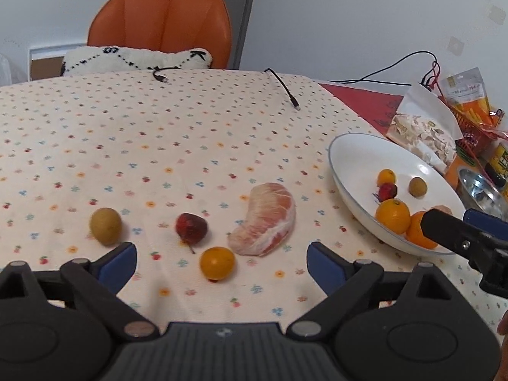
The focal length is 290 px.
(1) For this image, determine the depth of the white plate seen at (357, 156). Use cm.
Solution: Approx. 34.0 cm.
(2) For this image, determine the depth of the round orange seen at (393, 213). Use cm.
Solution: Approx. 24.1 cm.
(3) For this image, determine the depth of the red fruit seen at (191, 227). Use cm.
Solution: Approx. 20.8 cm.
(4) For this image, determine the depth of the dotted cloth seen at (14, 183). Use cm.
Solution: Approx. 22.9 cm.
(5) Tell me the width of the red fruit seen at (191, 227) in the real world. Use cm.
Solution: Approx. 2.4 cm.
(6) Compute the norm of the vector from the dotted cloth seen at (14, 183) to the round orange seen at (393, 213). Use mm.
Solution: Approx. 375 mm.
